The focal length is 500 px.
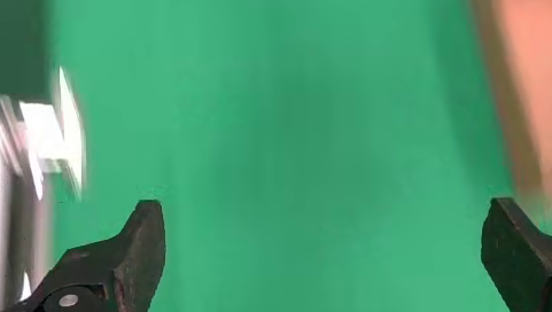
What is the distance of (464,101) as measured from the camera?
39.3cm

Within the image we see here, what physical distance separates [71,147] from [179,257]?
0.11 metres

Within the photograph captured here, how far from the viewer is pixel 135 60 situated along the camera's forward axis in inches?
15.42

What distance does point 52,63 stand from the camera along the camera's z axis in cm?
38.9

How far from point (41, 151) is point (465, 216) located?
31.9cm

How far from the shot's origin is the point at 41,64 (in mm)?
388

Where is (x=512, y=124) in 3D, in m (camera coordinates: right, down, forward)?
(0.188, -0.025, 0.393)

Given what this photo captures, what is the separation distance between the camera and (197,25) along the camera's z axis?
15.75 inches

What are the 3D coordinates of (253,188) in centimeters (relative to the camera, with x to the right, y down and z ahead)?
(-1.7, 2.5, 37.1)

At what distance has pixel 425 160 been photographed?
380 mm

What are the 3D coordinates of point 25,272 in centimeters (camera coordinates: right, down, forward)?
(-17.5, 8.2, 35.2)

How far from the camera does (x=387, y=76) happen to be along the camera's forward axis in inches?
15.43

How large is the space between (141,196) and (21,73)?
13.1 cm

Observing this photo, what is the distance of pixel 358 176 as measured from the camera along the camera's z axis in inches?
14.72

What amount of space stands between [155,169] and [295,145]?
4.14 inches

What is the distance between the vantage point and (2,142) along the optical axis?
1.223ft

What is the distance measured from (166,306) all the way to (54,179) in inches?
4.87

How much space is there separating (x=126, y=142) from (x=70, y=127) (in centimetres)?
4.3
